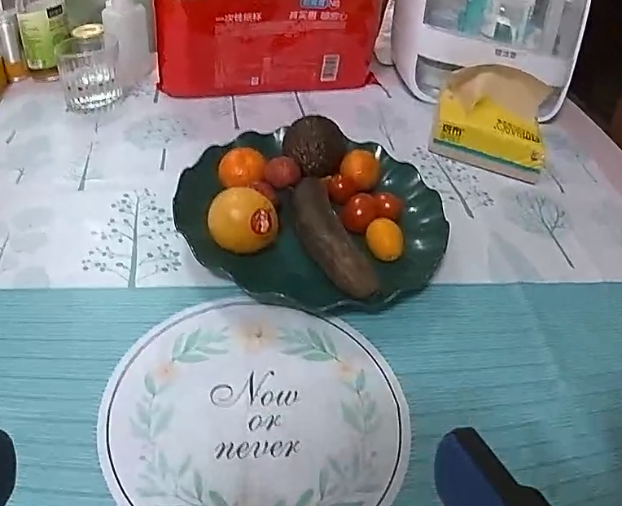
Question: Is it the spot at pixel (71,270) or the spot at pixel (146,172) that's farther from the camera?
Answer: the spot at pixel (146,172)

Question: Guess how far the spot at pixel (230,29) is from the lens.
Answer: 548 millimetres

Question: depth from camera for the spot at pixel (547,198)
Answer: 544 millimetres

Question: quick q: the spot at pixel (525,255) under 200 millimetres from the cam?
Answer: no

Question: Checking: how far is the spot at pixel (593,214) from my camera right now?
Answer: 538 millimetres

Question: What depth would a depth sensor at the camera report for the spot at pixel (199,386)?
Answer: 322 millimetres

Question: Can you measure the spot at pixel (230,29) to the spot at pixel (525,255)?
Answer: 408 millimetres

